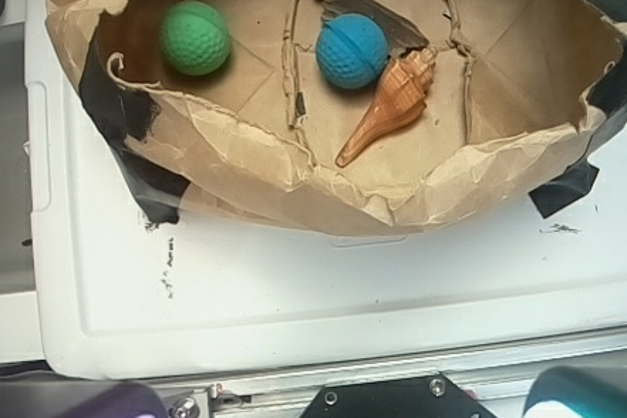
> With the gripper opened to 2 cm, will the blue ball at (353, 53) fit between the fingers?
no
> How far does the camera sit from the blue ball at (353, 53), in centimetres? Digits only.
25.1
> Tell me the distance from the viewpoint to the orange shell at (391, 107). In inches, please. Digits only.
10.6
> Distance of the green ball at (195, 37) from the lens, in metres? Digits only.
0.253
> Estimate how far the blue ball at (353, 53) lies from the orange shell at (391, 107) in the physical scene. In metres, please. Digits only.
0.038
